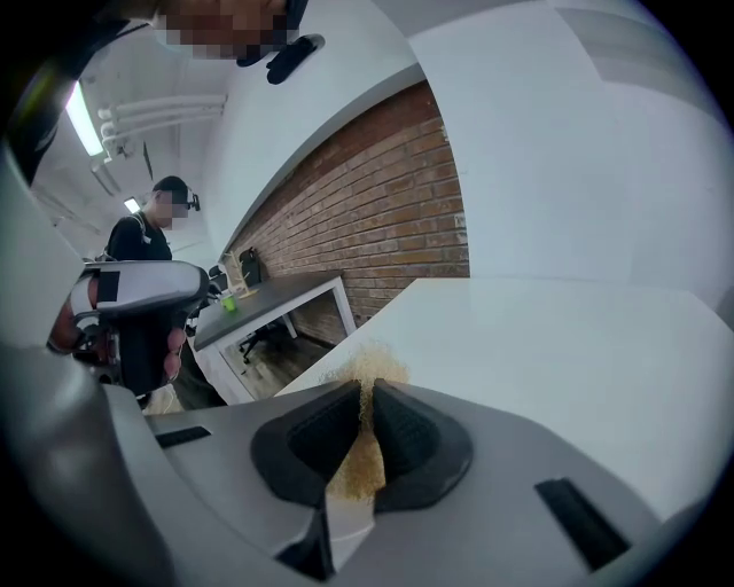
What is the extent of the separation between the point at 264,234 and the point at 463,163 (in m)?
1.65

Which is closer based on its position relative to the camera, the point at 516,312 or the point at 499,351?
the point at 499,351

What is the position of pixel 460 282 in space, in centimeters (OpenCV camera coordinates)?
(22.3, -3.6, 38.6)

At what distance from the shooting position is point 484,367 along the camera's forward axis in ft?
0.55

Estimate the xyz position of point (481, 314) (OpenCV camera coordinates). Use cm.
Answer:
(18.7, 2.8, 25.6)

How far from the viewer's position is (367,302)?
0.95 m

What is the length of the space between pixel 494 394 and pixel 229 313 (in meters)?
1.01

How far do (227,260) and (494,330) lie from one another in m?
3.99

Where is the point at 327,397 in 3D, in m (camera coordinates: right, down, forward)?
(-0.020, 0.051, 0.080)

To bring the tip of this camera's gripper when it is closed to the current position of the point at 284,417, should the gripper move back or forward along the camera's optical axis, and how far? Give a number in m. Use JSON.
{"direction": "back", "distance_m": 0.048}

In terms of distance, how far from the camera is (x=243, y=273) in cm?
176.0

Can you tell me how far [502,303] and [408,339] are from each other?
189 mm

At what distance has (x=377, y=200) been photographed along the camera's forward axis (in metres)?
0.65

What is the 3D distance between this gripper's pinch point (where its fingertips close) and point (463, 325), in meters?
0.21

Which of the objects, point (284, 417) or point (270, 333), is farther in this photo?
point (270, 333)

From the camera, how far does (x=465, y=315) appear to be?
0.873 ft

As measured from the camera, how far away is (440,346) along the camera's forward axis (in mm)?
218

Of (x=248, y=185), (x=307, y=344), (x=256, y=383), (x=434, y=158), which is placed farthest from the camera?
(x=307, y=344)

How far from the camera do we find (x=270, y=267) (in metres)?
1.64

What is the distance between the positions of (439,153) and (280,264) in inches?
56.45

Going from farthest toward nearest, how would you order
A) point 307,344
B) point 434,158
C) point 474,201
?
1. point 307,344
2. point 434,158
3. point 474,201

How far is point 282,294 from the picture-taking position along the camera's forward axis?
2.728 ft

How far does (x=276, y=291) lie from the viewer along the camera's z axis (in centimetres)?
91.5

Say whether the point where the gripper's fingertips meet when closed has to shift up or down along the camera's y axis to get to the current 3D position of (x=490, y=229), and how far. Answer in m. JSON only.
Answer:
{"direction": "up", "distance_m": 0.204}

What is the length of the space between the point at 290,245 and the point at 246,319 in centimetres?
77.7

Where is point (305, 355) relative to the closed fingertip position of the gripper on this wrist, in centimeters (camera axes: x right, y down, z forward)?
(-56.9, 49.3, 142.5)

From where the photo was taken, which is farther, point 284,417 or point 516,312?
point 516,312
